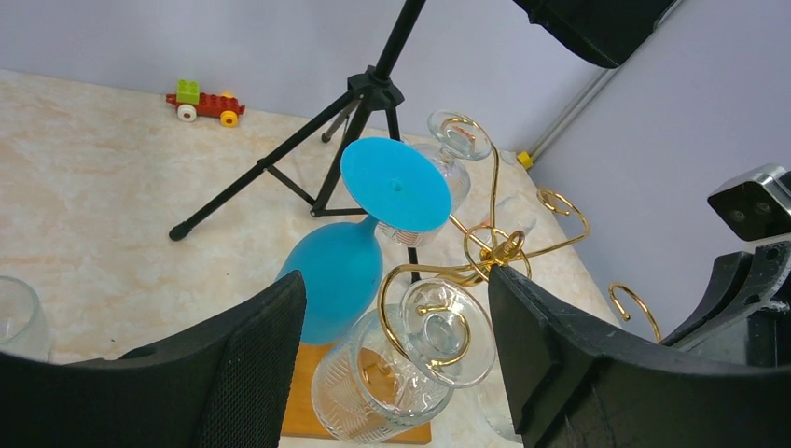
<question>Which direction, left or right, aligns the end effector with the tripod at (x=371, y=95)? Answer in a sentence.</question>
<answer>Relative to my fingers, the tripod at (x=371, y=95) is on my left.</answer>
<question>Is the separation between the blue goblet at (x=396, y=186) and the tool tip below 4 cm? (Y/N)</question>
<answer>N</answer>
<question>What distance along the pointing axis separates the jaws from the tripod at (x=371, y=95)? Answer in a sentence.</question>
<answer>Ignoring sideways offset, the tripod at (x=371, y=95) is ahead of the fingertips along the gripper's axis by 32 cm.</answer>
